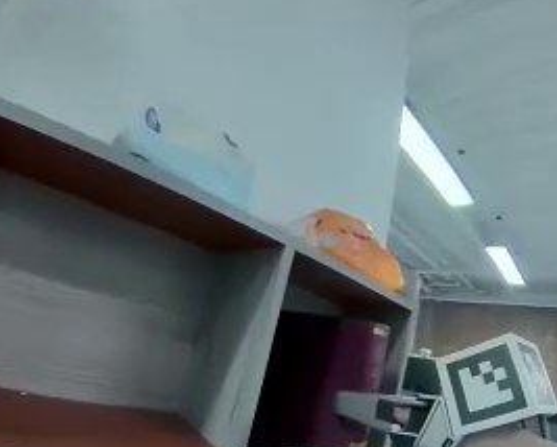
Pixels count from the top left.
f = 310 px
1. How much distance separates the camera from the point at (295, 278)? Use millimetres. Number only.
416
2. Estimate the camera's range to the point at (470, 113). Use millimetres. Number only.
2008
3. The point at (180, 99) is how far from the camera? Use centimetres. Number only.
39.8
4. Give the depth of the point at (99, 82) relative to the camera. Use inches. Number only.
13.2
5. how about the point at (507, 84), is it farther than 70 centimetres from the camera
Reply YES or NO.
YES
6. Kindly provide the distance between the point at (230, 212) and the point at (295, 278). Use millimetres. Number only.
185
